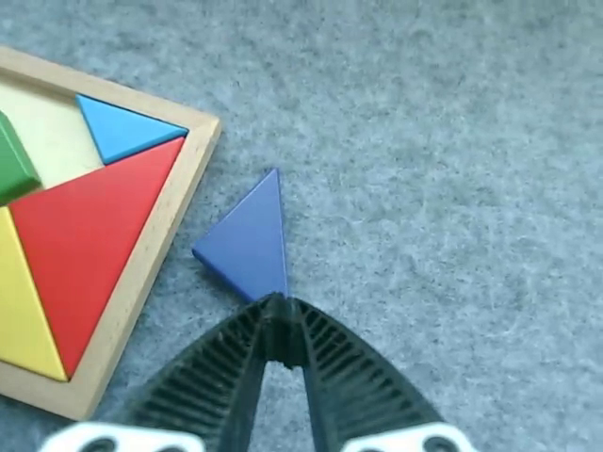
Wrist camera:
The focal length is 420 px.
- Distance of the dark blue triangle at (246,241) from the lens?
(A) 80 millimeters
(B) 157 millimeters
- B
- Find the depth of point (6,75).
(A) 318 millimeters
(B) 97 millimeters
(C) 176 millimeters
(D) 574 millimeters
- C
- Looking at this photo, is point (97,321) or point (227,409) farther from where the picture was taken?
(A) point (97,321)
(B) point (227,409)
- A
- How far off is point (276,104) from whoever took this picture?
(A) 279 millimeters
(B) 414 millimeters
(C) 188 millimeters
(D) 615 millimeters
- C
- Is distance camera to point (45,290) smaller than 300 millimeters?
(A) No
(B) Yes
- B
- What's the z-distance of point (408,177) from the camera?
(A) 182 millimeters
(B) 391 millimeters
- A
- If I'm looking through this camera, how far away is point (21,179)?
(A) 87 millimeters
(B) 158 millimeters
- B
